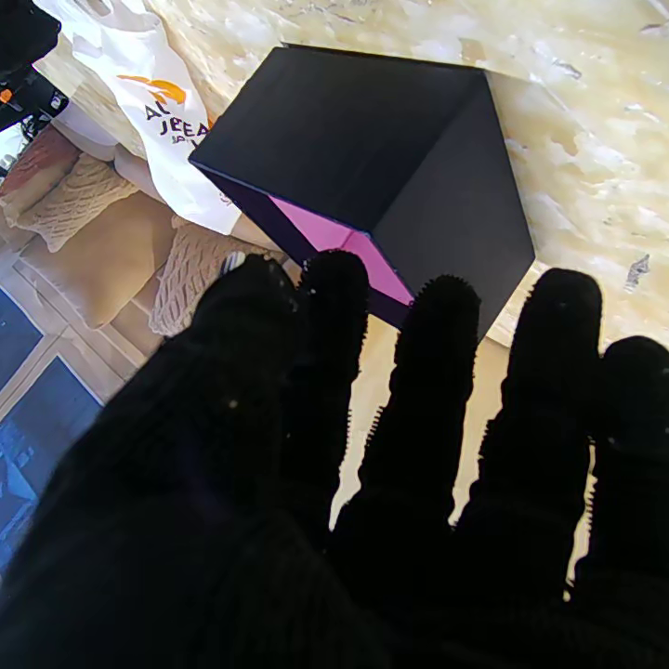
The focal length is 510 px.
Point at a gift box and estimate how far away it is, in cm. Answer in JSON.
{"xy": [362, 158], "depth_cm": 19.5}
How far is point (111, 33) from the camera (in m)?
0.369
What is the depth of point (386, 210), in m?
0.178
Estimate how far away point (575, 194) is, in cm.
21.7
